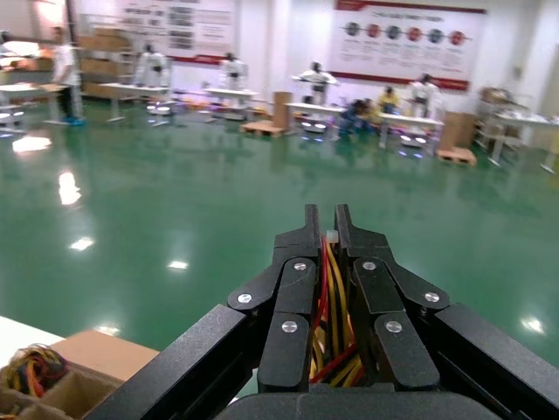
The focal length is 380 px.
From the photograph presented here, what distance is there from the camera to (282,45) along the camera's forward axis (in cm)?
807.4

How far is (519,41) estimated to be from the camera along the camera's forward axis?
6.566 metres

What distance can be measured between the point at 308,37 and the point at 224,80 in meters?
2.032

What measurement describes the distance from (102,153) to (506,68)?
22.896ft

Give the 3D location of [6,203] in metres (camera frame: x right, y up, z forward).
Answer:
(-2.504, 0.059, 3.635)

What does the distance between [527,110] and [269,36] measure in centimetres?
527.5

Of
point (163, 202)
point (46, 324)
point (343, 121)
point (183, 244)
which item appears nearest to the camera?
point (46, 324)

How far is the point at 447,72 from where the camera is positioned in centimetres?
727.8

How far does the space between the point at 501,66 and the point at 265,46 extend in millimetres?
4681

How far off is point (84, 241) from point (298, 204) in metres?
2.092

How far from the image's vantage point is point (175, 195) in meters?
4.145

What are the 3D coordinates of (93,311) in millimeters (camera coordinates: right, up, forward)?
(-1098, -600, 2314)

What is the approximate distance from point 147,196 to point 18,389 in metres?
3.524

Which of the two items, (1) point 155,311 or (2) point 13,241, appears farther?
(2) point 13,241

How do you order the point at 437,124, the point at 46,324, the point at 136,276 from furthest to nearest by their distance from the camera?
the point at 437,124
the point at 136,276
the point at 46,324

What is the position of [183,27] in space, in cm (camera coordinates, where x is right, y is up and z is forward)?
(-204.9, 392.8, 835.9)

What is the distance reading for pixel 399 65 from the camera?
759.2cm

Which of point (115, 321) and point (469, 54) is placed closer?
point (115, 321)

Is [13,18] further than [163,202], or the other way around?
[13,18]

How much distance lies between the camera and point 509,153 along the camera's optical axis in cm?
715.0

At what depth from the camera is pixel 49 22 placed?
7750mm

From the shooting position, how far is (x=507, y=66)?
22.092 ft

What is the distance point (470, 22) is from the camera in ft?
22.718
